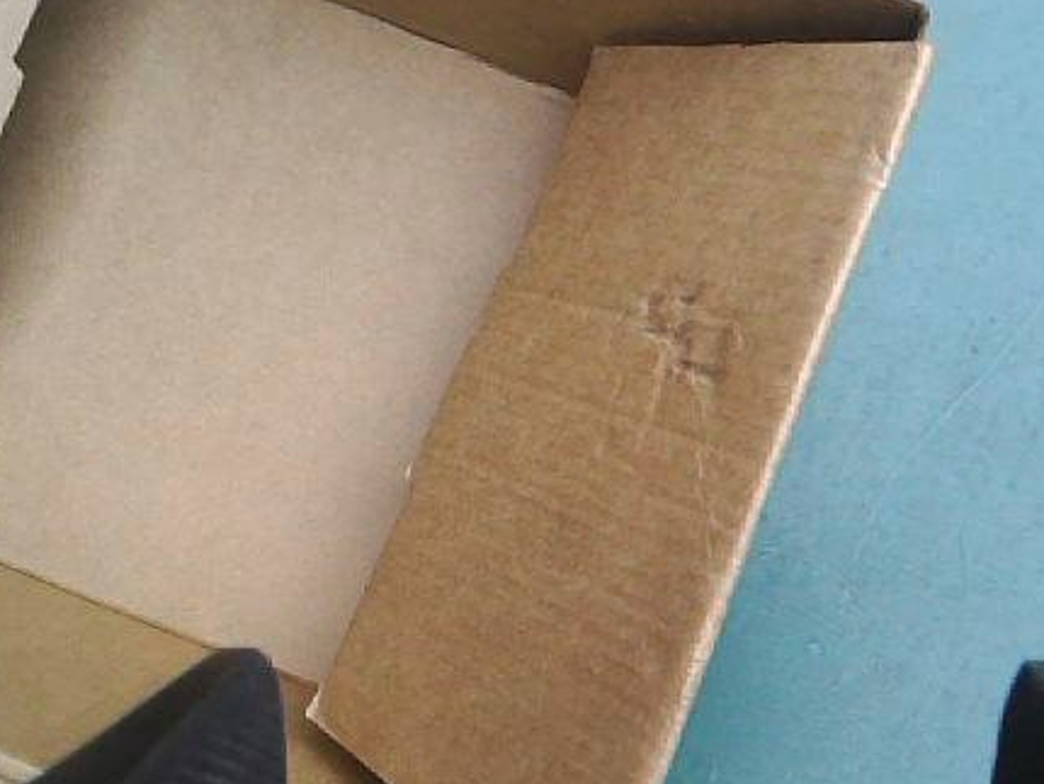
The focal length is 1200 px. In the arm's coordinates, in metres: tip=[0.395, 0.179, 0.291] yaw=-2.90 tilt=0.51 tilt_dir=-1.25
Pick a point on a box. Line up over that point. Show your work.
Box: at (217, 389)
Spot straight below the gripper: (650, 687)
Offset right in the picture ≈ -0.122 m
Offset up in the picture ≈ 0.068 m
Picture right, in the arm's axes = (cos(yaw), sin(yaw)) = (cos(-2.90), sin(-2.90)) = (-0.971, -0.239)
Picture up, in the arm's axes = (-sin(yaw), cos(yaw)) = (0.239, -0.971)
Move = offset right * picture right + offset up * picture up = -0.122 * (-0.971, -0.239) + 0.068 * (0.239, -0.971) = (0.135, -0.037) m
Target = tip + move = (0.395, 0.179) + (0.135, -0.037) = (0.530, 0.142) m
Distance to move = sqrt(0.135^2 + (-0.037)^2) = 0.140 m
Lined up before the move (within 0.02 m)? 0.140 >= 0.02, so no
